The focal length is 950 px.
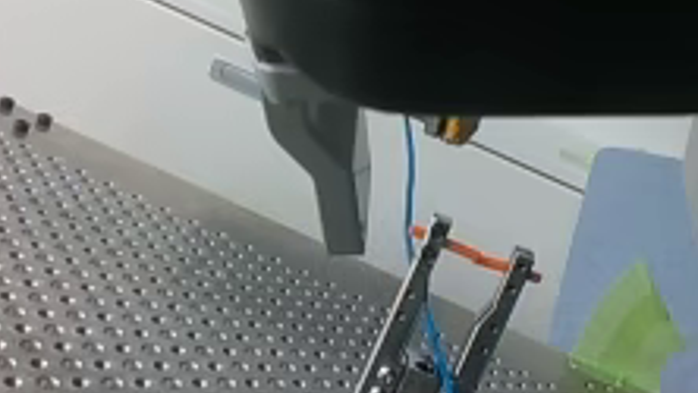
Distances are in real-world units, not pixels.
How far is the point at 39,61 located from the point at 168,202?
612 millimetres

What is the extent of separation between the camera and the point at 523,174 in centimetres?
110.5

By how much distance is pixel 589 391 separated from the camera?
0.63 meters

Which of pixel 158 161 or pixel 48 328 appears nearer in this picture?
pixel 48 328

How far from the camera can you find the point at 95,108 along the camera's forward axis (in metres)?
1.19

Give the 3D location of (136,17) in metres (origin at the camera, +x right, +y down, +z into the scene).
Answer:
(-0.247, -0.211, 1.164)

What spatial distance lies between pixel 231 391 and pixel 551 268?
0.67 metres

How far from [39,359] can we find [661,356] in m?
0.45

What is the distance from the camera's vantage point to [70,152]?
2.240ft

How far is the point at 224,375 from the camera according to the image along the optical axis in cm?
48.1

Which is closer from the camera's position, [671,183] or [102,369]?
[102,369]

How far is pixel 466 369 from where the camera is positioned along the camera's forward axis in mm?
275

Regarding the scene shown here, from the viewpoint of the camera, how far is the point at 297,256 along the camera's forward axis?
0.66m

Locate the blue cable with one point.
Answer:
[410, 183]

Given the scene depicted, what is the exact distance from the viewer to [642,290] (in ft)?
2.23

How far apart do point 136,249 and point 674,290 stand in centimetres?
58.7

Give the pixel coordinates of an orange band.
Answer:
[473,253]

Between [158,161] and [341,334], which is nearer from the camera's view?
[341,334]

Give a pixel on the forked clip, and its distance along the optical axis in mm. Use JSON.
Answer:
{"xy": [397, 337], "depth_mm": 272}

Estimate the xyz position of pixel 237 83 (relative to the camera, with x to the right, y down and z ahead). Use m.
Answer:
(-0.129, -0.132, 1.138)
